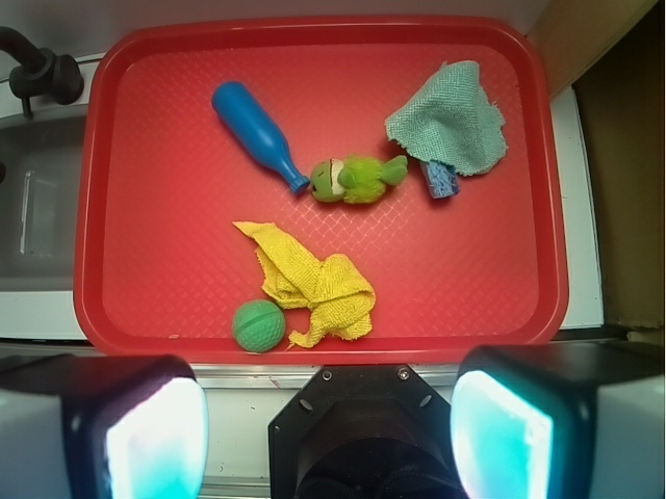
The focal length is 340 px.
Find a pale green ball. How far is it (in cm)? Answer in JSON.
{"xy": [258, 325], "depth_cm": 26.5}
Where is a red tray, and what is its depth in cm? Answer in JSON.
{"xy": [520, 313], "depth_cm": 28.9}
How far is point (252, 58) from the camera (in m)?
0.33
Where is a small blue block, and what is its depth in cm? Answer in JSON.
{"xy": [444, 182], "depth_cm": 28.7}
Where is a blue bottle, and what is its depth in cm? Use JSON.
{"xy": [255, 131], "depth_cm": 29.2}
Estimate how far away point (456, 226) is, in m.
0.30
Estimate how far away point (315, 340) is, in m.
0.27
